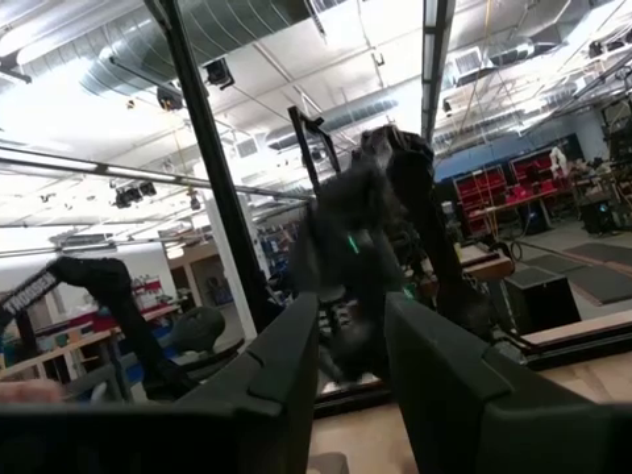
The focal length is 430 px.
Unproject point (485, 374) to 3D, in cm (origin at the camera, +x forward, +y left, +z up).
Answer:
(6.5, -2.6, -2.1)

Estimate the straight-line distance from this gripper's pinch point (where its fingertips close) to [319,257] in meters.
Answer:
0.258

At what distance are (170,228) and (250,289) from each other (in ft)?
16.313

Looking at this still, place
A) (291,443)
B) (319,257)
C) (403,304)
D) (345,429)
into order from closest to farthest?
(291,443), (403,304), (319,257), (345,429)

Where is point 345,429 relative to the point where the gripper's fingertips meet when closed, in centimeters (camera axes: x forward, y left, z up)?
(57.5, -3.6, -29.1)

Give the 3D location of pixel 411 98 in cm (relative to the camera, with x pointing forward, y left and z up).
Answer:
(507.7, -114.0, 166.0)

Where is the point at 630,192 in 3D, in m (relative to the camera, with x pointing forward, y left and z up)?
(5.020, -3.742, 0.526)

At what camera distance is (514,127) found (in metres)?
5.337

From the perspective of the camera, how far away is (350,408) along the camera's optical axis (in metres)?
0.764

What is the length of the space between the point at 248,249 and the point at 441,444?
2.401 feet

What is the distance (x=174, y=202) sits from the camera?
5432mm

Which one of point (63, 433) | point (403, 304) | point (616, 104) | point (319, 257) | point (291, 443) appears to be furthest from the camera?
point (616, 104)

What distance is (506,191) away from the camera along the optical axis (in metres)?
5.360

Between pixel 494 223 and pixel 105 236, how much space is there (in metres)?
4.872

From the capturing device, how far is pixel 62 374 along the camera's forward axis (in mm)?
3446

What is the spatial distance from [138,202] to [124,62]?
3073mm

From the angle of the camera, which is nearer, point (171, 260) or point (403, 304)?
point (403, 304)

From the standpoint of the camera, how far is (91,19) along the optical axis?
87.98 inches

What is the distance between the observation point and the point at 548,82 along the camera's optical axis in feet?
17.121

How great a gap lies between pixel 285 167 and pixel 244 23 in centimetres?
279.5

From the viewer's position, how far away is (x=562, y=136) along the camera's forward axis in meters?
5.310

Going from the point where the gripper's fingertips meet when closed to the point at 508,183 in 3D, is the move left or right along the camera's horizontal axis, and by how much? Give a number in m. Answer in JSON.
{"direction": "right", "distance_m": 2.425}

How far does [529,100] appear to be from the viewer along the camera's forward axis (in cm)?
527.6

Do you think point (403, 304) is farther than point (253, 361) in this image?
Yes

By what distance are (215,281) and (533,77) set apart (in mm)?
4697

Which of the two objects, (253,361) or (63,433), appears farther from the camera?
(253,361)

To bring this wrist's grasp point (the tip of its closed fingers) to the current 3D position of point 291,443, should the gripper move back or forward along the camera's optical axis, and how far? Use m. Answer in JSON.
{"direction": "back", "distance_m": 0.047}
